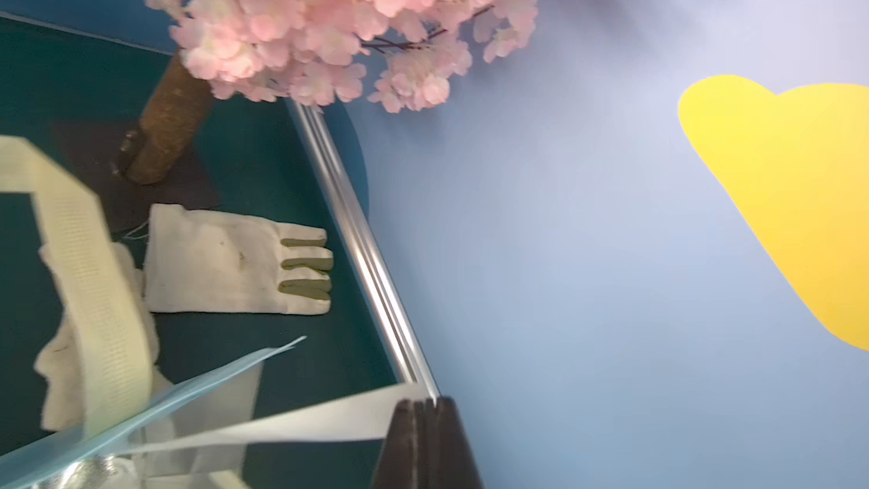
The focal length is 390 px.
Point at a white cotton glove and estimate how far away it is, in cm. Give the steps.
Pixel: (223, 263)
Edge pixels: (145, 257), (332, 260)
Apparent size = sqrt((332 - 145)^2 + (260 - 257)^2) = 187 px
Actual size: about 25.2 cm
Distance = focal length * actual size / apparent size = 390 * 25.2 / 187 = 52.6 cm
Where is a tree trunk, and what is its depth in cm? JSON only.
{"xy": [180, 102], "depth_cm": 41.4}
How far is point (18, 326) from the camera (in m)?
0.351
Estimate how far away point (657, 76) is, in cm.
39.6
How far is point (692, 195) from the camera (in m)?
0.386
